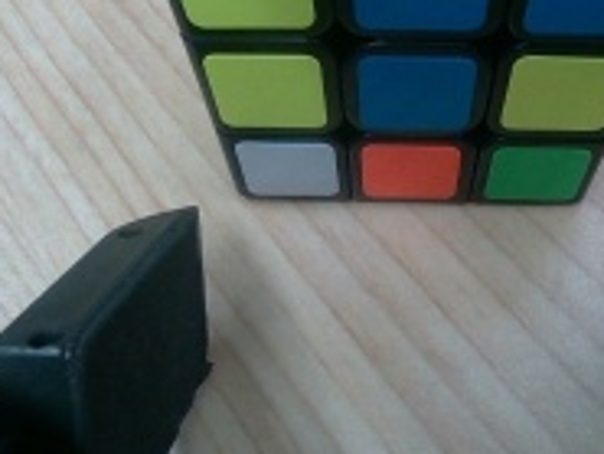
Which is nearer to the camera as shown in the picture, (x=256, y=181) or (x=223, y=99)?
(x=223, y=99)

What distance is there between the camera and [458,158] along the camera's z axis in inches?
3.49

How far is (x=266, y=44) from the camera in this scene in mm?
73

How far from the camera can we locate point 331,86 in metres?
0.078

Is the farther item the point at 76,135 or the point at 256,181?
the point at 76,135

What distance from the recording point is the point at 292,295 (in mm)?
108

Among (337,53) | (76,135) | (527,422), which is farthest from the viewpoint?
(76,135)

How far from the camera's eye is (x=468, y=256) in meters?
0.108

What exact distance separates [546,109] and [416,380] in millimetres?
43

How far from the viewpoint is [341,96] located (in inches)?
3.18

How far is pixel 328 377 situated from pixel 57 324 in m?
0.047

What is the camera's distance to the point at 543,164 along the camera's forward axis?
8.9 cm

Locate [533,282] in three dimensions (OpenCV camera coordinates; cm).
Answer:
(3.5, 0.8, 10.4)

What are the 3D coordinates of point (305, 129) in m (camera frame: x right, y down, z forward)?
(0.001, -0.012, 0.086)

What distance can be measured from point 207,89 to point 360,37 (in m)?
0.019

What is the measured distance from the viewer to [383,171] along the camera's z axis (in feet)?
0.304

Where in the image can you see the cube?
(426, 14)
